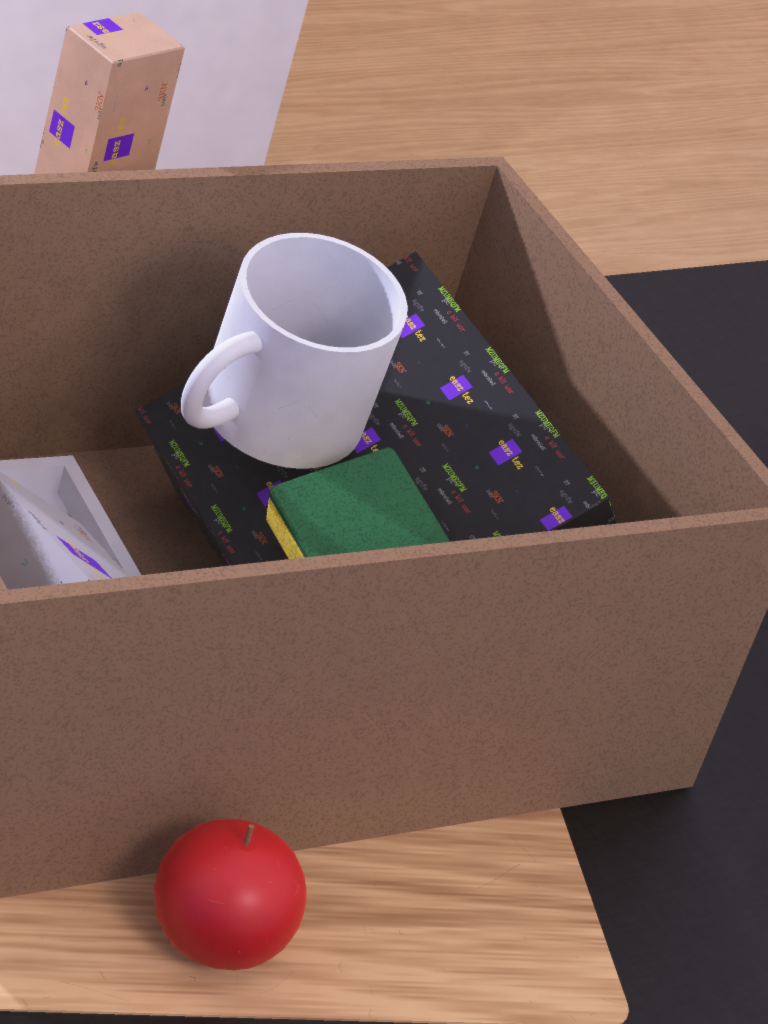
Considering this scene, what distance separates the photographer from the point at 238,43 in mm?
3352

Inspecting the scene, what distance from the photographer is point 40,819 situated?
52.13 inches

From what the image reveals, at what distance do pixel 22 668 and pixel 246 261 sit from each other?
27.2 cm

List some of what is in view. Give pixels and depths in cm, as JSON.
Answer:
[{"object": "mug", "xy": [287, 374], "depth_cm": 143.3}]

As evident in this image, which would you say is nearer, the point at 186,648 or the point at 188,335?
the point at 186,648

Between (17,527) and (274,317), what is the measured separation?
0.20 metres

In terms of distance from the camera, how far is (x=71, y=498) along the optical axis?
1.56 metres

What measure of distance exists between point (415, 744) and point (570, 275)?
28.5cm

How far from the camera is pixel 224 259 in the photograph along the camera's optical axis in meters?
1.57

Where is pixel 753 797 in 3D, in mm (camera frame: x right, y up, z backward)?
(181, -140, -1534)

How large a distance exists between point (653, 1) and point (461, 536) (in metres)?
3.12

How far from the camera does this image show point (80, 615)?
1.26 metres

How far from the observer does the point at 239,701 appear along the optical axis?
1.33 metres

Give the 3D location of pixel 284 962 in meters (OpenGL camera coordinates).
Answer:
(-0.043, -0.196, -1.358)

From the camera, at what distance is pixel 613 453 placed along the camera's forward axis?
1546mm

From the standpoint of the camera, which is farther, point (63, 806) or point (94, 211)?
point (94, 211)

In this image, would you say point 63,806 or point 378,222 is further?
point 378,222

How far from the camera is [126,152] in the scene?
1585mm
